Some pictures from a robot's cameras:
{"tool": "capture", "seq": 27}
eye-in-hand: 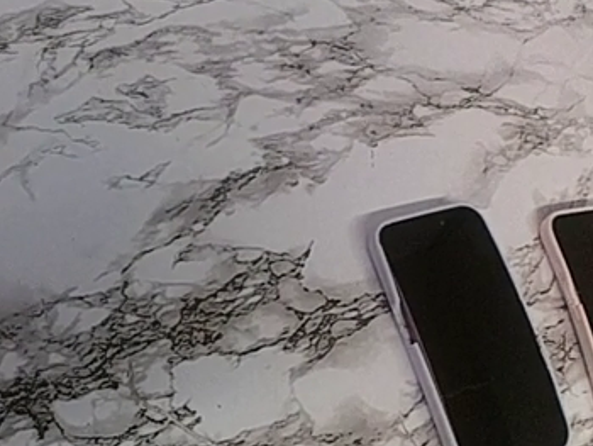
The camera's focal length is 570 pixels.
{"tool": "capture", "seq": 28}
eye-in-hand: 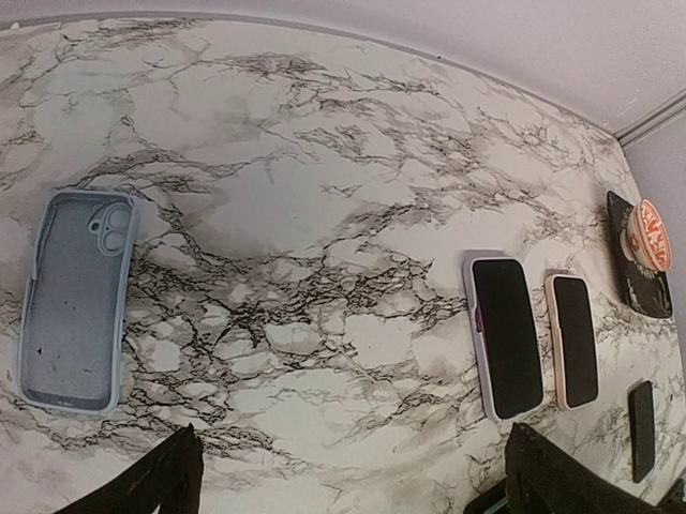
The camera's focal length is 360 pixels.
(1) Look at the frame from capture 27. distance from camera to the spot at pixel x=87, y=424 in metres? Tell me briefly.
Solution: Depth: 0.24 meters.
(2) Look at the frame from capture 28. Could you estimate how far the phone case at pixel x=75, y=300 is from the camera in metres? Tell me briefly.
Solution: The camera is 0.19 meters from the phone case at pixel x=75, y=300.
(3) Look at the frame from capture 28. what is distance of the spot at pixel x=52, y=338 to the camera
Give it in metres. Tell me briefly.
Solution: Approximately 0.18 meters.
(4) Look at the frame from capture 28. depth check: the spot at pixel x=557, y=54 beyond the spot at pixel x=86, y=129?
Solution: Yes.
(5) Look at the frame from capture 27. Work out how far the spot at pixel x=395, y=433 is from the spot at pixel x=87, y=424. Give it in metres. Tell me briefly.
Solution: roughly 0.15 meters
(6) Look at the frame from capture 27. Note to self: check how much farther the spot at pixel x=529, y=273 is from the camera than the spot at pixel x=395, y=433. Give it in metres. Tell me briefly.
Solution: Close to 0.06 meters.
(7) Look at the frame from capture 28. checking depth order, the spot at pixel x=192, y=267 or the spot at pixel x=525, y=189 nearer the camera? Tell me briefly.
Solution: It's the spot at pixel x=192, y=267.
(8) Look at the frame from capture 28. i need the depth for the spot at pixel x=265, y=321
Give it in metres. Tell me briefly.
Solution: Maybe 0.24 meters.
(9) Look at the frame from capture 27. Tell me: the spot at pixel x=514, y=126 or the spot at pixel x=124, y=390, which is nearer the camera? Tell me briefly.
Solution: The spot at pixel x=124, y=390 is nearer.
